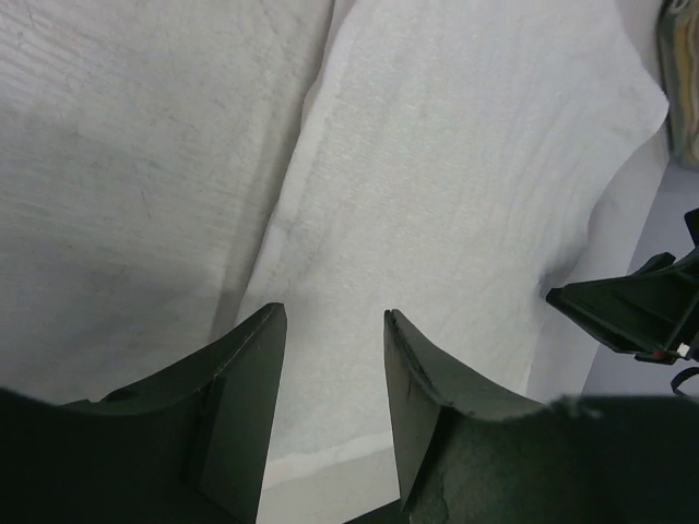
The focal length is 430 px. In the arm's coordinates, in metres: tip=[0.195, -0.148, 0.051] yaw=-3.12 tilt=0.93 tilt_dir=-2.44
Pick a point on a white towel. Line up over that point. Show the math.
White towel: at (470, 130)
Going straight down, the gripper lands at: (272, 287)
Error right in the picture: about 0.132 m
Error up in the picture: about 0.056 m
Picture right, in the arm's axes = (cos(yaw), sin(yaw)) = (cos(-3.12), sin(-3.12)) = (-1.000, -0.022)
Picture up, in the arm's axes = (-sin(yaw), cos(yaw)) = (0.022, -1.000)
Move = error right * picture right + error up * picture up = 0.132 * (-1.000, -0.022) + 0.056 * (0.022, -1.000) = (-0.131, -0.059) m
New position = tip + move = (0.195, -0.148) + (-0.131, -0.059) = (0.064, -0.207) m
Distance to move = sqrt((-0.131)^2 + (-0.059)^2) = 0.144 m
Lined up already (within 0.02 m)? 0.144 >= 0.02, so no
